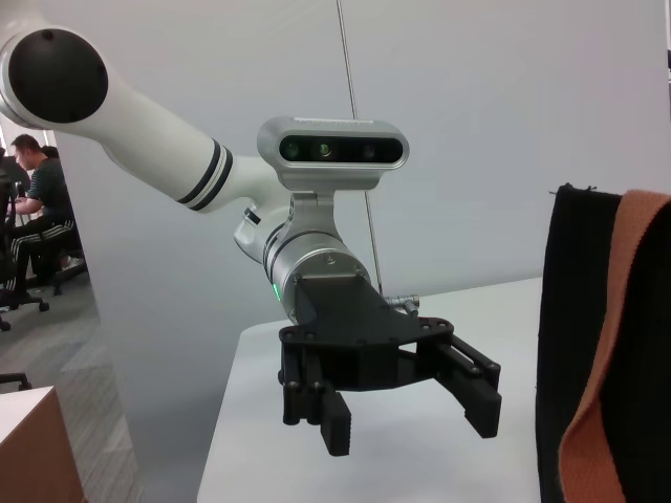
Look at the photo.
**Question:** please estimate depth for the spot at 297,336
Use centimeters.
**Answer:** 32.6 centimeters or so.

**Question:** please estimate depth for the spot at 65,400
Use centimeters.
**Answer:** 245.5 centimeters or so.

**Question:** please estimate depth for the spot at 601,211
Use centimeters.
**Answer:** 28.3 centimeters or so.

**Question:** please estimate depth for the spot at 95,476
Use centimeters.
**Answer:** 190.4 centimeters or so.

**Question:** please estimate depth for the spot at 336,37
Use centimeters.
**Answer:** 78.7 centimeters or so.

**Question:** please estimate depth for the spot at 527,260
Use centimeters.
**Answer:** 86.9 centimeters or so.

